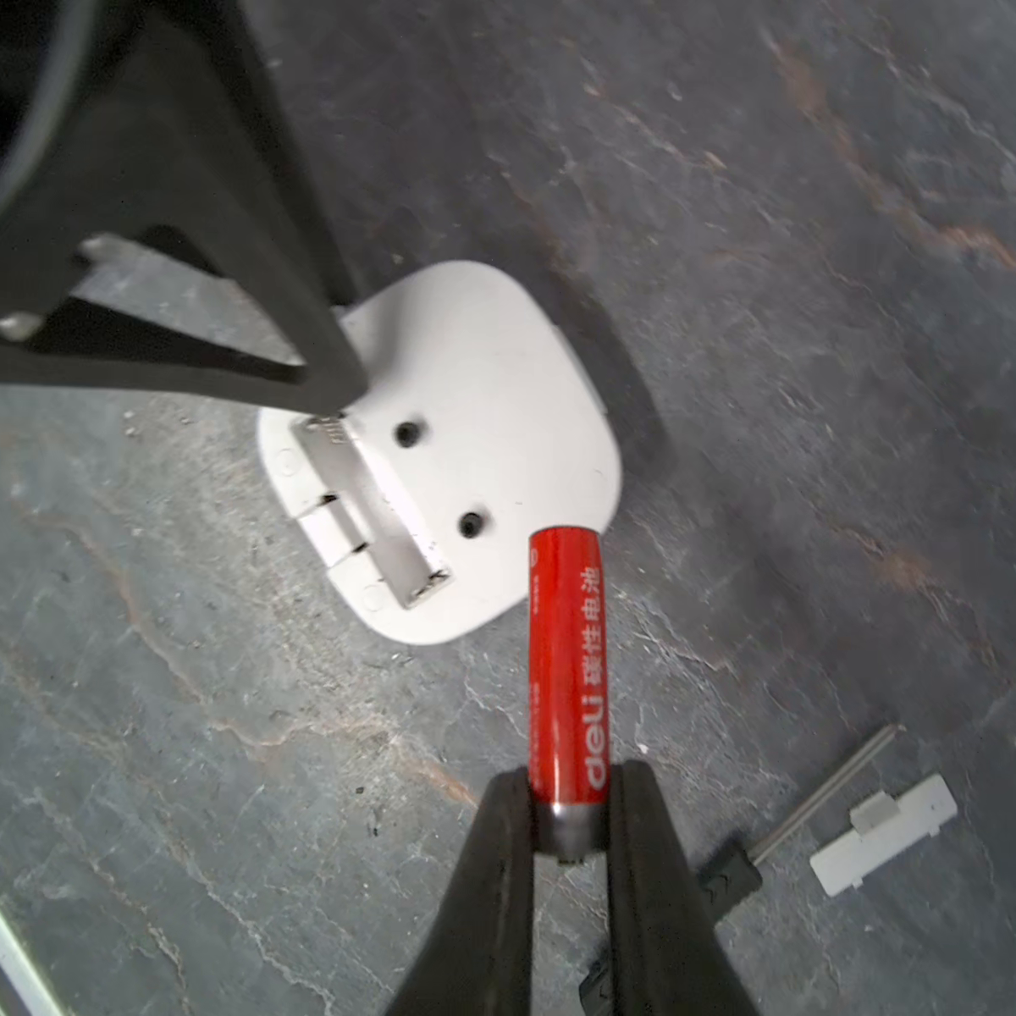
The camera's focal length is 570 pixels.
In the real world, how wide is the red battery at x=565, y=552? No need to be exact.

12 millimetres

